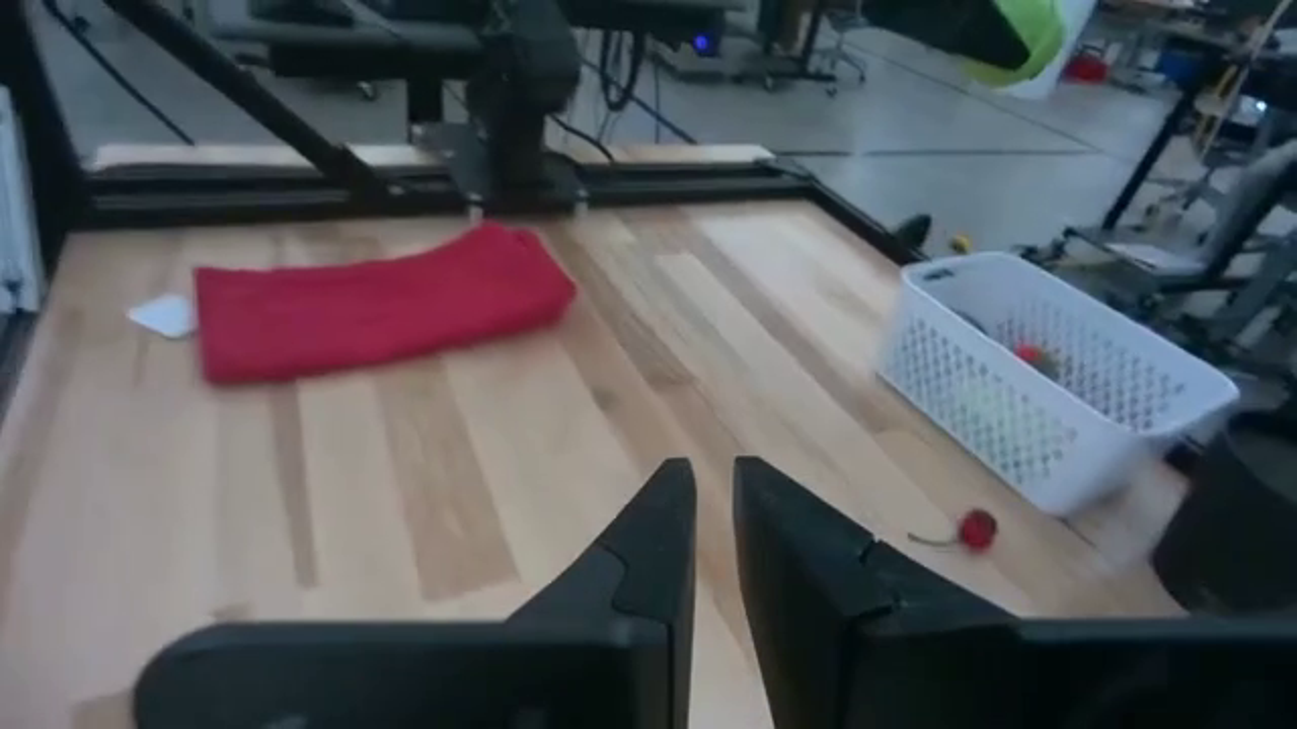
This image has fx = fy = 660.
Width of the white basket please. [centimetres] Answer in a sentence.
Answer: The span of the white basket from edge to edge is 17.9 centimeters.
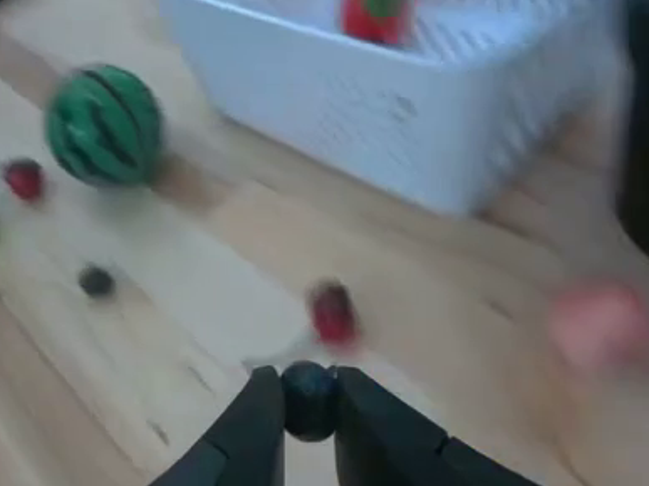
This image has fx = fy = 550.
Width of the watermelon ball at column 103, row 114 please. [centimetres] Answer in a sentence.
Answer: The span of the watermelon ball at column 103, row 114 from edge to edge is 5.8 centimeters.
